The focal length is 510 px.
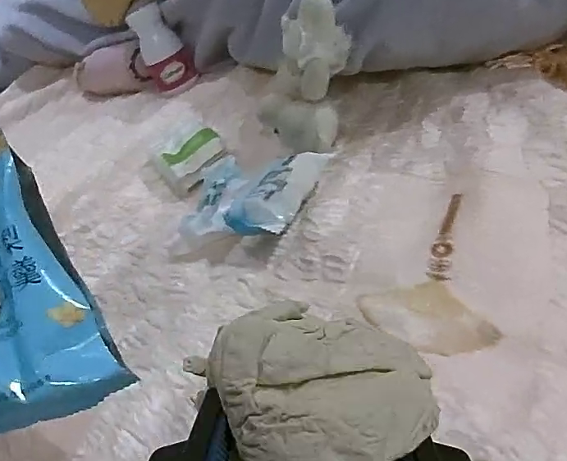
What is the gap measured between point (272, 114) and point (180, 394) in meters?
0.20

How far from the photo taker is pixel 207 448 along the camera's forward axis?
9.2 cm

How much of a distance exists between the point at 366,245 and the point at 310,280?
36mm

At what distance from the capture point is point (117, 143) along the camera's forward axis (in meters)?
0.51

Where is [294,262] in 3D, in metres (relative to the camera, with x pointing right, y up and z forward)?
(0.007, -0.018, 0.289)

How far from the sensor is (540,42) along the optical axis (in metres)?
0.32

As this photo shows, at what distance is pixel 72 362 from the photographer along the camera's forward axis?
159 millimetres

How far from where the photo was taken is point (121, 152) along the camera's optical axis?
45.3 centimetres

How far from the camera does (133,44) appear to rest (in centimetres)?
58.0

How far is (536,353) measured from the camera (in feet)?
0.60

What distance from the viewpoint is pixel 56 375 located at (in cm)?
15.6

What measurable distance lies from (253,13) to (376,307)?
32.1 centimetres

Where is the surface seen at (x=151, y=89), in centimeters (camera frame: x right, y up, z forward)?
(-16.1, 17.4, 58.9)

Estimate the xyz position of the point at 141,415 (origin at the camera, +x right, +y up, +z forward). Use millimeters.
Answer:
(-73, -93, 238)

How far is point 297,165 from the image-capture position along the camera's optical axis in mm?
321

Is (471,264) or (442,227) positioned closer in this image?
(471,264)

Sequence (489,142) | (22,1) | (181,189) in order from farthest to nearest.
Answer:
1. (22,1)
2. (181,189)
3. (489,142)

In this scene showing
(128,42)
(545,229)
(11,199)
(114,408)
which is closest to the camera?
(11,199)

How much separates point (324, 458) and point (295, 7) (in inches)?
13.16

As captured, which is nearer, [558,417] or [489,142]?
[558,417]

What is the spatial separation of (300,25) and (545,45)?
17.9cm

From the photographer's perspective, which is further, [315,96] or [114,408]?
[315,96]

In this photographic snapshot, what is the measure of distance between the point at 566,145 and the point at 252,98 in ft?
0.96
